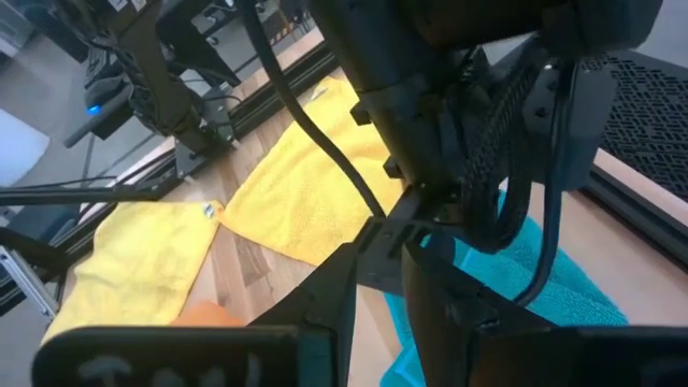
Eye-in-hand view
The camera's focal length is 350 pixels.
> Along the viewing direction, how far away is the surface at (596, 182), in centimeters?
30.1 centimeters
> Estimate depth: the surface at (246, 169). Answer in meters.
0.570 meters
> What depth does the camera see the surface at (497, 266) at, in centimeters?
29.9 centimeters
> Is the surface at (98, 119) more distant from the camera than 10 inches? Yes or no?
yes
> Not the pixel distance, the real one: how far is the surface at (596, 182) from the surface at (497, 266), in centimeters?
11.4 centimeters
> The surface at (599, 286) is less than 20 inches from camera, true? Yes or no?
yes
